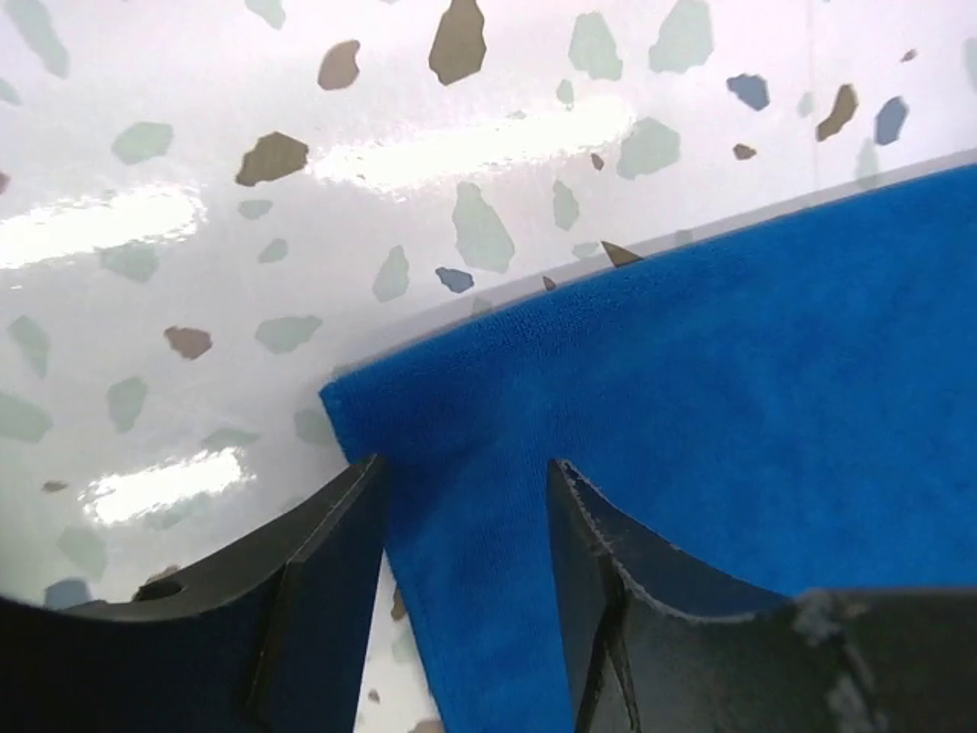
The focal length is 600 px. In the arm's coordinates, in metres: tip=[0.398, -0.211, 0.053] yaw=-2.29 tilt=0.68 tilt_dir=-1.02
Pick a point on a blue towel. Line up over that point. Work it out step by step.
Blue towel: at (760, 388)
Where the gripper would land: (445, 434)
Gap right in the image ≈ 0.110 m
Gap up in the image ≈ 0.008 m
Image right, in the arm's axes = (cos(yaw), sin(yaw)) = (cos(-2.29), sin(-2.29)) = (-0.659, -0.752)
Image up, in the arm's axes = (-sin(yaw), cos(yaw)) = (0.752, -0.659)
Move = gap right * image right + gap up * image up = 0.110 * (-0.659, -0.752) + 0.008 * (0.752, -0.659) = (-0.066, -0.088) m
New position = tip + move = (0.398, -0.211) + (-0.066, -0.088) = (0.332, -0.299) m
Length of the move = sqrt((-0.066)^2 + (-0.088)^2) = 0.110 m
Lined up before moving (within 0.02 m)? 0.110 >= 0.02, so no
